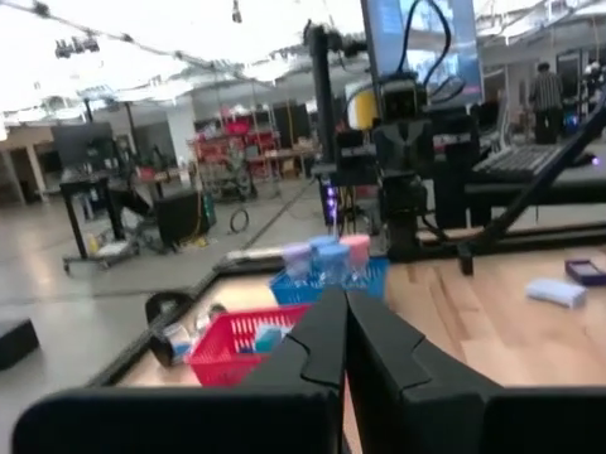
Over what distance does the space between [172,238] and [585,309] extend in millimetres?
3527

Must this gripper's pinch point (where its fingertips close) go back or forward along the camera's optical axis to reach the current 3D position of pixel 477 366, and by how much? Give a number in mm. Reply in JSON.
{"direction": "forward", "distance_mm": 295}

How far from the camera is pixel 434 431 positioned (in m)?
0.049

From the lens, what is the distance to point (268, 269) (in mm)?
777

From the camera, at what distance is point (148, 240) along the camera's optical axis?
12.267 ft

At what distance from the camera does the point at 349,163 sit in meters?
0.583

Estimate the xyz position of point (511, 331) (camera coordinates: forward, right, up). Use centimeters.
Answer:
(45.6, 23.6, -11.8)

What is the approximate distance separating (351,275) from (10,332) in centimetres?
238.3

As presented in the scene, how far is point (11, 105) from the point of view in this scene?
437.4cm

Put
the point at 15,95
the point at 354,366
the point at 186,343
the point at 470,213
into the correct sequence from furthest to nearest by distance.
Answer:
the point at 15,95 → the point at 470,213 → the point at 186,343 → the point at 354,366

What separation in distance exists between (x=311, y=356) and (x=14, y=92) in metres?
5.469

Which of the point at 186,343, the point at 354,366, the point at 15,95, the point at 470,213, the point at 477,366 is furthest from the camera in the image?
the point at 15,95

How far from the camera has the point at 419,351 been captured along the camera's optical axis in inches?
2.69

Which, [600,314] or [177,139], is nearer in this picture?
[600,314]

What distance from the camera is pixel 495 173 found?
0.959m

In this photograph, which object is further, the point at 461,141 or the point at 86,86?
the point at 86,86

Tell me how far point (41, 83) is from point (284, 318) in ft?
16.501

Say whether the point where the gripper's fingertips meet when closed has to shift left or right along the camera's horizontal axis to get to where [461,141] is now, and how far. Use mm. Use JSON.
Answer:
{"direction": "right", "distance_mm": 203}

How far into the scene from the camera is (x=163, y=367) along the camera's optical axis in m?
0.505

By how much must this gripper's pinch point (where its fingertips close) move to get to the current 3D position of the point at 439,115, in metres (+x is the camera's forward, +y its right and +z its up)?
(0.455, 0.179, 0.175)

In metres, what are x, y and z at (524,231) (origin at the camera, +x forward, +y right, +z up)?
(0.728, 0.398, -0.008)

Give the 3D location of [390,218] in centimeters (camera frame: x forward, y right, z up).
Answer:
(72.9, 15.6, 1.5)

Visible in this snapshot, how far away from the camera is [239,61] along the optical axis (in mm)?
4354

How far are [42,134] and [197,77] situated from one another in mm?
1881

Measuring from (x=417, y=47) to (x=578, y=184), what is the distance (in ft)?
1.750

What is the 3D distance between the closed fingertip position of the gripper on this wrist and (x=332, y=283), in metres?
0.465

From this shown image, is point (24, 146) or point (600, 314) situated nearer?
point (600, 314)
